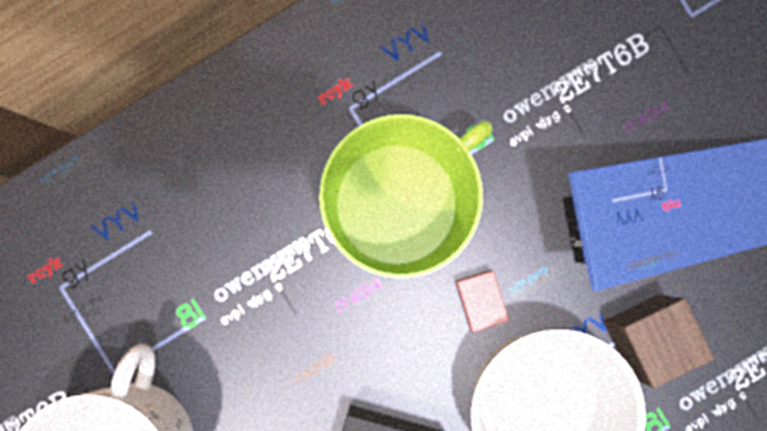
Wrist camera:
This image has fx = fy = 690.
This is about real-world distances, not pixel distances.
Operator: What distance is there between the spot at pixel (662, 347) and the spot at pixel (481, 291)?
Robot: 4.9 inches.
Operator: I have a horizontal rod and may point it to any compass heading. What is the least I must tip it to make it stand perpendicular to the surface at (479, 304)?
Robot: 90 deg.
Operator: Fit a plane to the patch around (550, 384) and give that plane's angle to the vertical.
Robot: 90 deg.
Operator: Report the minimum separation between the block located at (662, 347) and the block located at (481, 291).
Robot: 2.8 inches.
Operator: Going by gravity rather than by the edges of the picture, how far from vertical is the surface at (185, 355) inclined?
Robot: 90 deg.
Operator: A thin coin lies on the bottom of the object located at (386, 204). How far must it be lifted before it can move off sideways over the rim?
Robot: 3.0 inches.
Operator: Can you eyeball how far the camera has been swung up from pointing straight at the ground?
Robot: 3 deg.
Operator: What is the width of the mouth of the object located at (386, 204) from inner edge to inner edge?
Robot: 3.7 inches.
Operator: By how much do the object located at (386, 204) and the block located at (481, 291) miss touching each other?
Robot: 0.9 inches.
